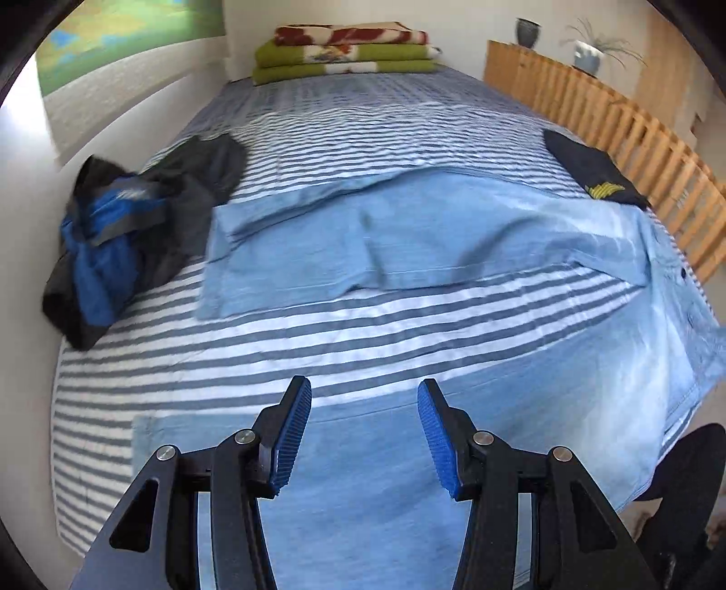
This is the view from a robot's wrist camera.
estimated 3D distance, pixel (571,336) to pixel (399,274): 0.22 m
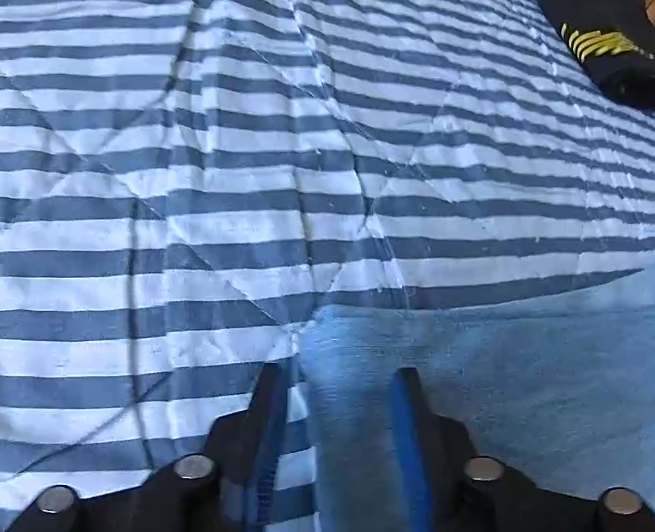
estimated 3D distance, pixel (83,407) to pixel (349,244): 0.12 m
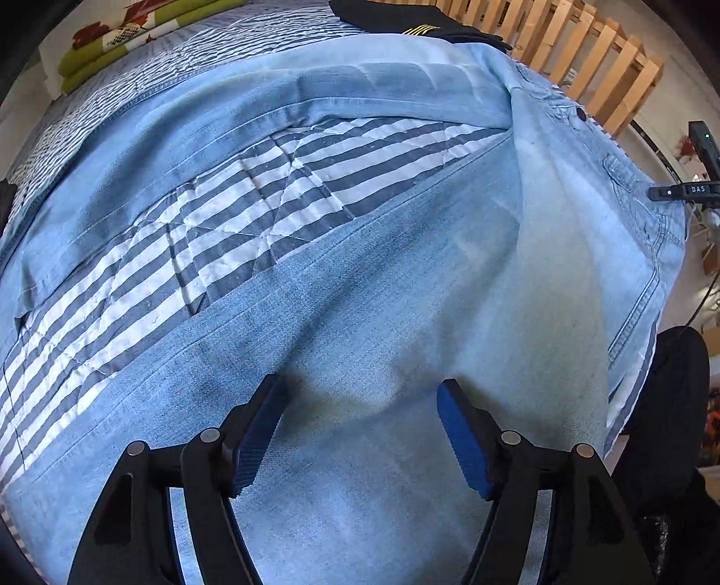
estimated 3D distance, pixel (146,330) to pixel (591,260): 0.28 m
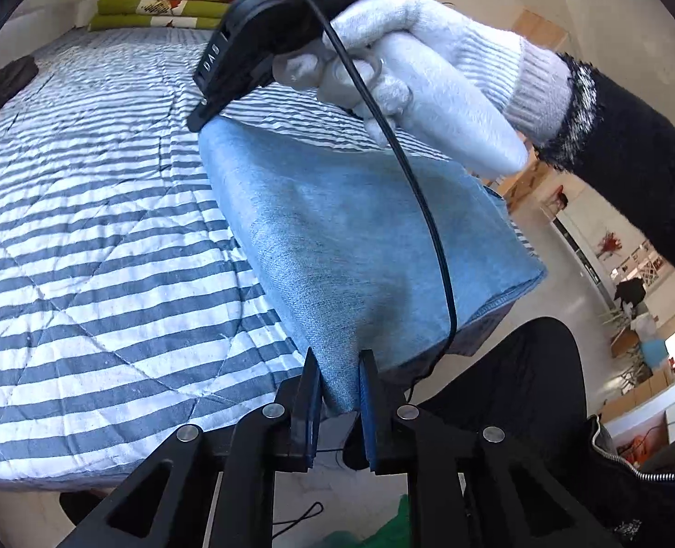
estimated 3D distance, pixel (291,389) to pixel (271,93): 0.56 m
